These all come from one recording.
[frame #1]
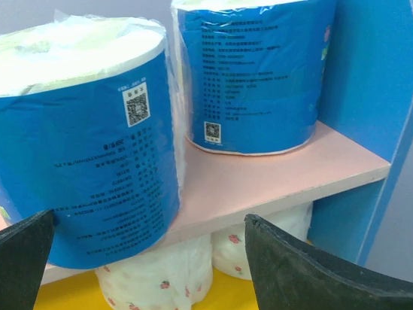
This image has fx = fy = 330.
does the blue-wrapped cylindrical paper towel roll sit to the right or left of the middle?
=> left
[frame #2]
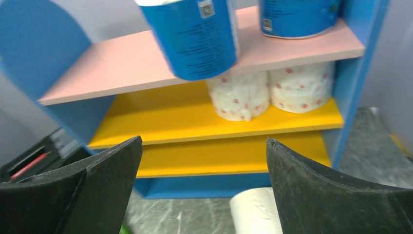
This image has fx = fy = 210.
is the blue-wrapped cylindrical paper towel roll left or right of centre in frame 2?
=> right
